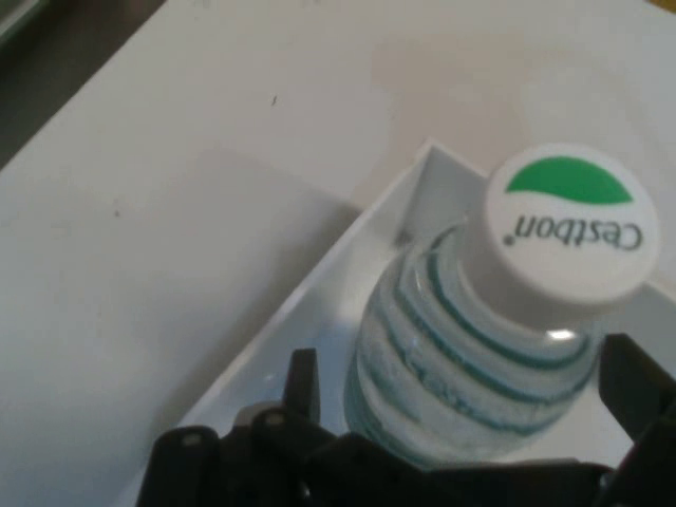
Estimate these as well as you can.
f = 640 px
[request] Find the true width of the white Cestbon cap.
[reply] Around 2.9 cm, I'd say.
[request] What's the distance between the white Cestbon cap located at column 562, row 240 and the bottle located at column 480, row 338?
[reply] Around 3.5 cm.
[request] Looking at this photo, what's the depth of the white Cestbon cap?
[reply] Depth: 10.9 cm.
